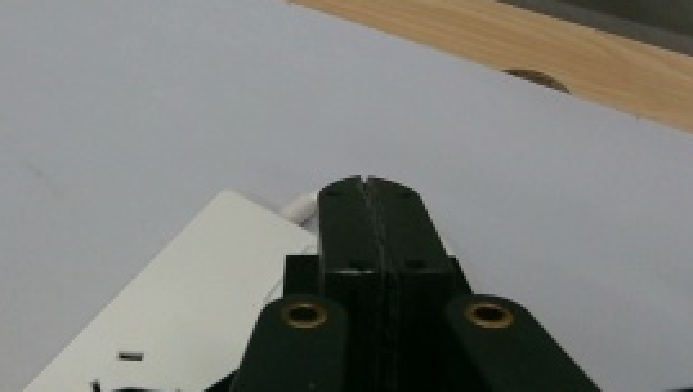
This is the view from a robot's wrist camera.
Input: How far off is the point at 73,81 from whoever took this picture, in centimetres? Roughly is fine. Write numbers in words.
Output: Twenty-eight centimetres.
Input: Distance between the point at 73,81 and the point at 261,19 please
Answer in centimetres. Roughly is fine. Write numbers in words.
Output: Eleven centimetres.
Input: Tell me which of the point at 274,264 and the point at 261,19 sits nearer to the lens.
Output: The point at 274,264.
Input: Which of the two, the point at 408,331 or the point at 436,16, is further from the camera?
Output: The point at 436,16.
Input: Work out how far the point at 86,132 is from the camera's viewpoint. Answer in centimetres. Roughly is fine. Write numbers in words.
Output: Twenty-six centimetres.
